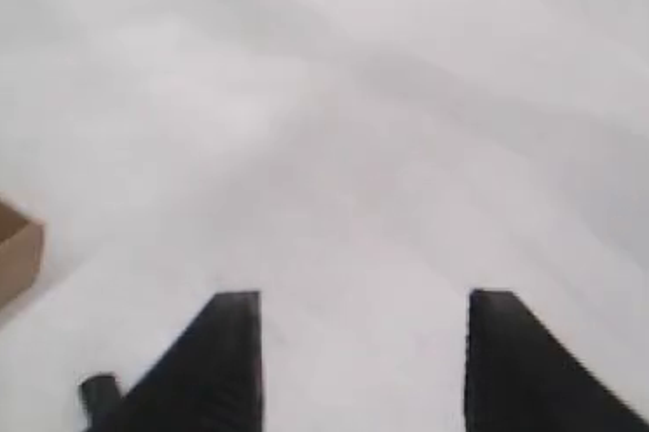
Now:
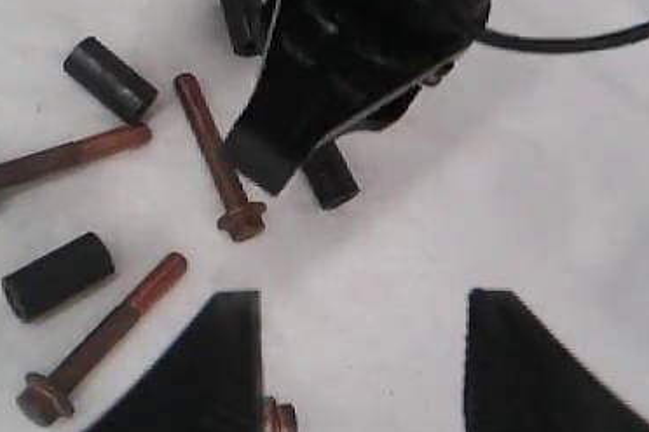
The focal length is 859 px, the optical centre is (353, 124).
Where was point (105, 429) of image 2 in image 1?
on the gripper
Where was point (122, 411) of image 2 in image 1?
on the gripper
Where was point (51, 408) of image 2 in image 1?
out of view
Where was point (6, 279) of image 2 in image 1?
out of view
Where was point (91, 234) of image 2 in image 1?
out of view
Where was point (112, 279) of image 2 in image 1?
out of view
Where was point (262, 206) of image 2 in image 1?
out of view
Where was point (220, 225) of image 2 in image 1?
out of view
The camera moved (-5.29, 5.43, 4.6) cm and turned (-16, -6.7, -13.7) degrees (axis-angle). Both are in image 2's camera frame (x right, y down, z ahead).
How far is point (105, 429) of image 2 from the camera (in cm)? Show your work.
Match in image 1: it moves with the camera, so can't triangulate
Depth ≈ 8.2 cm
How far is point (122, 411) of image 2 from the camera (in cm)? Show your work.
Match in image 1: it moves with the camera, so can't triangulate
Depth ≈ 8.5 cm
